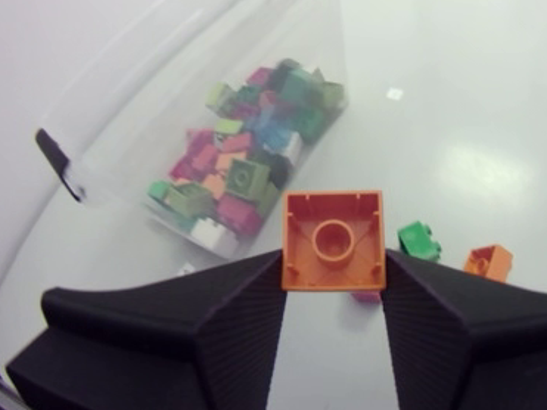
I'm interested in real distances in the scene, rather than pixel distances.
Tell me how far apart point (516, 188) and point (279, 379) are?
26.0 centimetres

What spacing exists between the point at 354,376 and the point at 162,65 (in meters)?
0.344

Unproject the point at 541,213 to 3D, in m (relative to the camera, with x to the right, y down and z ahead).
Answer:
(0.224, 0.014, 0.217)

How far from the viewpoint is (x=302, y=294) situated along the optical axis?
10.71 inches

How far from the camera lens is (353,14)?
461 mm

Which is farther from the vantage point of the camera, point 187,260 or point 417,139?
point 187,260

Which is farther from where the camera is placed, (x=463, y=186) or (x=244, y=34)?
(x=463, y=186)

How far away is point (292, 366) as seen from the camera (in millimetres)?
245

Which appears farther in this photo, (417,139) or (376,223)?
(417,139)

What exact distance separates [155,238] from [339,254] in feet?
0.996

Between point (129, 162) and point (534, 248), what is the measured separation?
0.291 m

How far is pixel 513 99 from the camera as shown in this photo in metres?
0.277

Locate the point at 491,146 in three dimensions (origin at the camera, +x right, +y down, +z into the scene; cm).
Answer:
(20.6, -5.2, 26.5)

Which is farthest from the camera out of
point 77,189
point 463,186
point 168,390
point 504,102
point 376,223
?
point 504,102

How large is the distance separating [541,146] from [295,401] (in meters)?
0.319

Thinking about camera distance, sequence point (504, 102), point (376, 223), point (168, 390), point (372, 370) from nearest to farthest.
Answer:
point (168, 390), point (376, 223), point (372, 370), point (504, 102)

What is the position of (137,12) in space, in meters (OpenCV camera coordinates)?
(-0.269, -0.342, 0.512)

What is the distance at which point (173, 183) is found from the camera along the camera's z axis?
210 mm

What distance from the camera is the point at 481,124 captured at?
0.281m

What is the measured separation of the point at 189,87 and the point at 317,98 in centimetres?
16.4

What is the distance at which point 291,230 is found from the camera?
0.355 feet

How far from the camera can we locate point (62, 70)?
18.14 inches

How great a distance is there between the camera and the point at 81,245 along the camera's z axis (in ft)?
1.376
